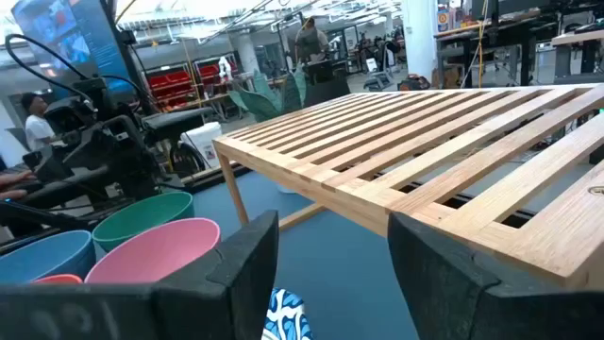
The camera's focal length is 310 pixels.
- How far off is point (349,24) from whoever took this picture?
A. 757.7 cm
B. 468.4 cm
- B
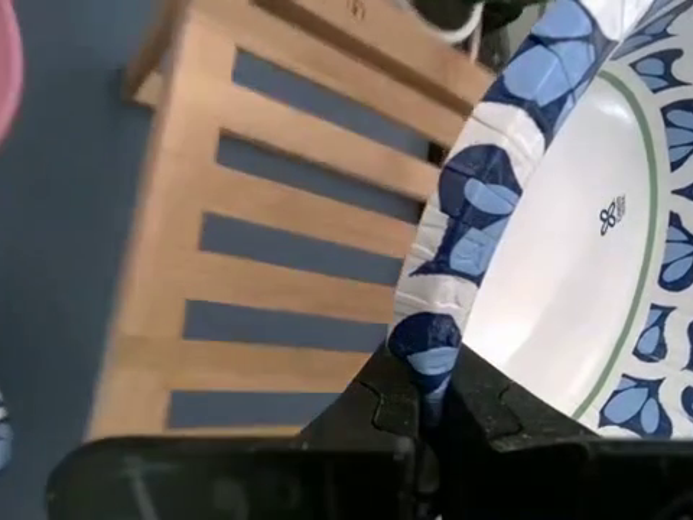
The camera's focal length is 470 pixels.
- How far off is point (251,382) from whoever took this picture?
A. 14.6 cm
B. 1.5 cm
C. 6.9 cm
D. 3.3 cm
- A
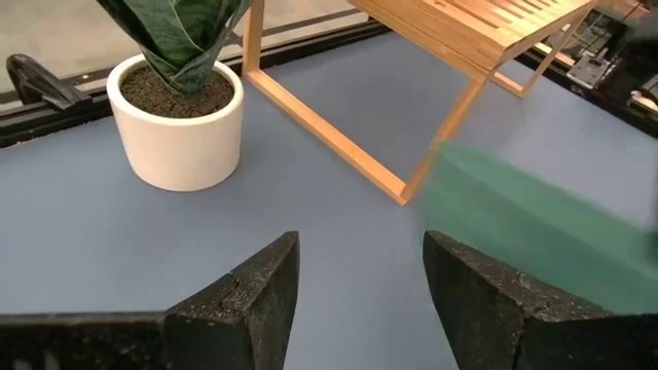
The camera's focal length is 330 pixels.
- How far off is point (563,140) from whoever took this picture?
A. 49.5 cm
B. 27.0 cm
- A
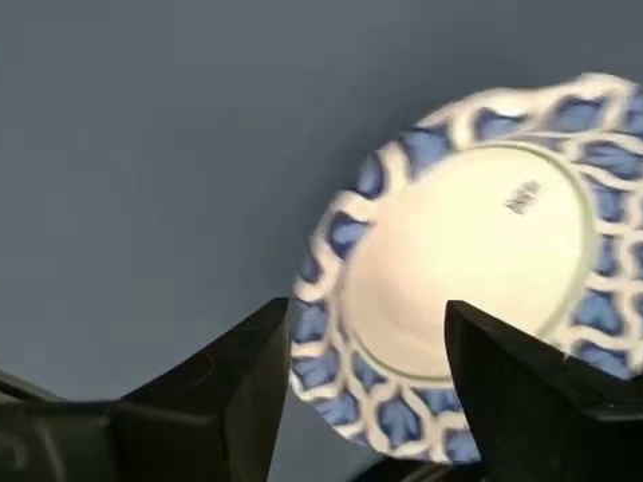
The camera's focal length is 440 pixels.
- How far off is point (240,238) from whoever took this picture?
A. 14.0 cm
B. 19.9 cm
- B
